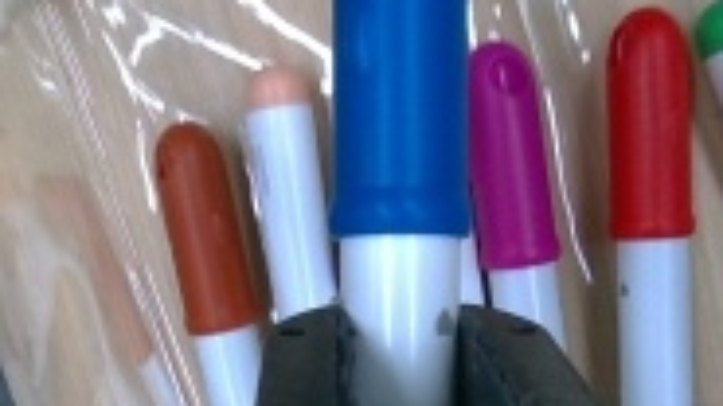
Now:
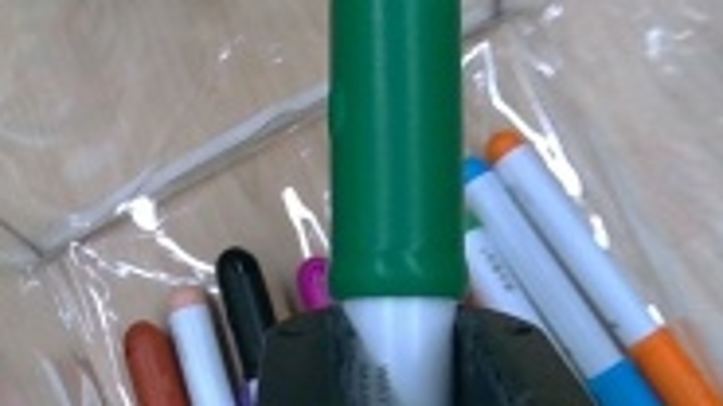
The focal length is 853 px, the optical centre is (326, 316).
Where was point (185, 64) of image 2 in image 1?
out of view
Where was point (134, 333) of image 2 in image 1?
[173, 141]
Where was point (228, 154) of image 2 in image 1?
out of view
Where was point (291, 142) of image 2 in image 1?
out of view
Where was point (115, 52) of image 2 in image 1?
out of view
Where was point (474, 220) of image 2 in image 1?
out of view
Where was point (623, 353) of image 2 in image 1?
out of view
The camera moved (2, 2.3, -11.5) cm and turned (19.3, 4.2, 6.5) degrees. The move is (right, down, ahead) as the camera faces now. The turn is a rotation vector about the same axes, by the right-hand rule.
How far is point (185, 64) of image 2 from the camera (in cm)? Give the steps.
In image 1: out of view, so can't triangulate
Depth by eye ≈ 32.9 cm
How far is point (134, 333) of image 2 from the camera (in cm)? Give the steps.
In image 1: (173, 141)
Lens distortion: small
Without the rotation = (173, 141) rotated by (-19.3, -4.2, -6.5) degrees = (106, 453)
Disparity in y = 453 - 333 = 120 px
Pixels from centre = 453 - 316 = 137 px
Depth = (focal length · move down - pixels from centre · move ahead) / disparity = (853 · 2.3 - 137 · (-11.5)) / 120 = (1961.9 - (-1575.5)) / 120 = 3537.4 / 120 = 29.5 cm
